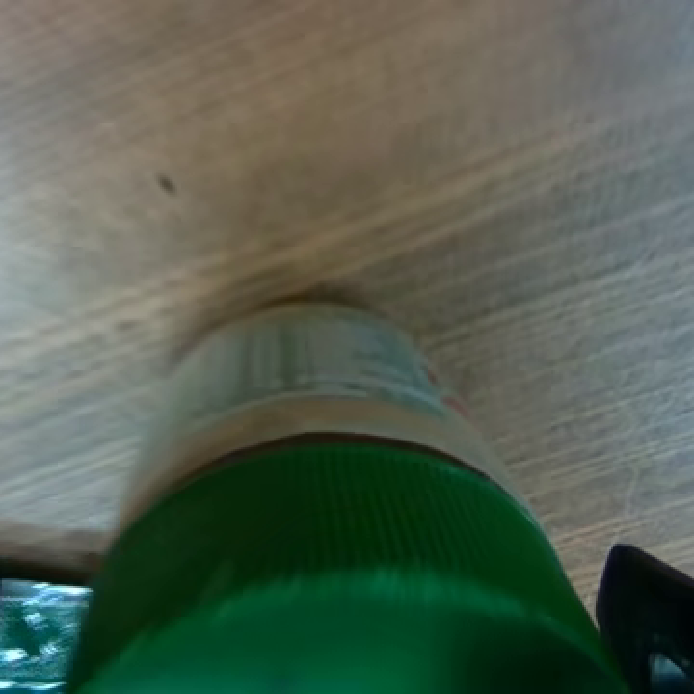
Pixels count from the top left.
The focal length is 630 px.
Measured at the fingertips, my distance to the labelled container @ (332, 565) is 1.4 inches.
